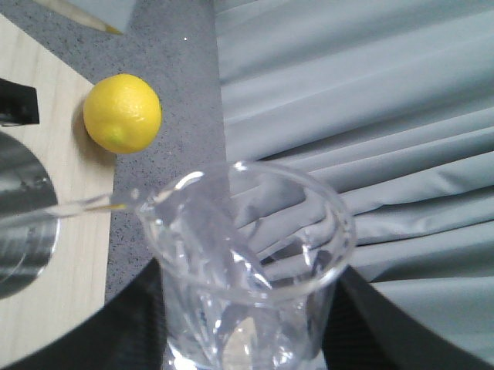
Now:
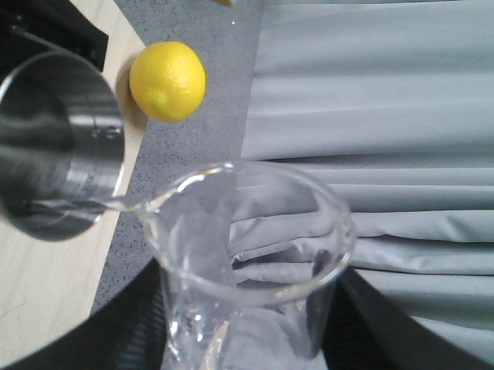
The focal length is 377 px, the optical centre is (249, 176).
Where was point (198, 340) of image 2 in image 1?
moved
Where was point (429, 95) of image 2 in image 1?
[393, 59]
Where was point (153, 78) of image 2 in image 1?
[104, 115]
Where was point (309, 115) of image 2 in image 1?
[282, 108]
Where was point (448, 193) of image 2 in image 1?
[433, 150]
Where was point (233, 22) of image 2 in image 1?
[185, 38]
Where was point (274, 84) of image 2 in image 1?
[242, 86]
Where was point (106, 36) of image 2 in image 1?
[33, 89]
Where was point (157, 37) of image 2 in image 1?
[107, 73]
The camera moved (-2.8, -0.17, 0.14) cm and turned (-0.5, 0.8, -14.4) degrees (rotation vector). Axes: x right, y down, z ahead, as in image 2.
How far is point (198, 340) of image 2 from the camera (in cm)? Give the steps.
In image 1: it moved, so can't triangulate
Depth ≈ 6.9 cm
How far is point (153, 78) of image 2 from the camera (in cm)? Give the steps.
In image 1: (104, 115)
Lens distortion: small
With the camera's turn undone = (104, 115) rotated by (0.5, -0.8, 14.4) degrees = (118, 76)
Shift in x = 118 - 153 = -35 px
Pixels from centre = 118 - 249 = -131 px
Depth = (focal length · move right - pixels from centre · move ahead) / shift = (377 · (-2.8) - (-131) · 0.14) / (-35) = (-1055.6 - (-18.34)) / (-35) = -1037.26 / (-35) = 29.6 cm
